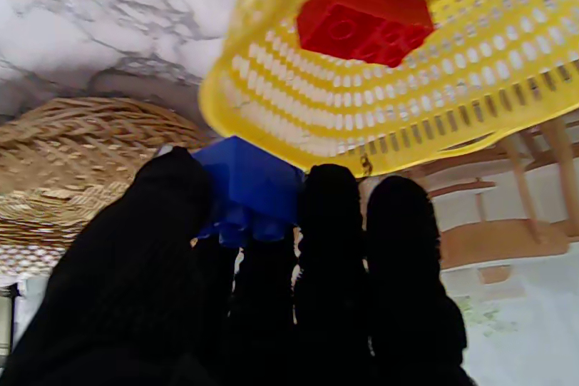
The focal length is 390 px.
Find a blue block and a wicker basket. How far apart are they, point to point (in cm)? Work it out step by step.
Blue block: at (257, 183), depth ≈ 11.3 cm
Wicker basket: at (20, 192), depth ≈ 21.6 cm
Gap across the image ≈ 12.9 cm
Depth gap = 21.6 − 11.3 = 10.3 cm
Straight-line distance = √(gap across the image² + depth gap²) = √(12.9² + 10.3²) = 16.5 cm
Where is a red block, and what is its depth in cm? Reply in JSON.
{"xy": [365, 24], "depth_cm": 19.0}
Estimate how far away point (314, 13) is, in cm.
18.1
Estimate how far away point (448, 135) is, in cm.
22.6
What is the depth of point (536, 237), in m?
0.51
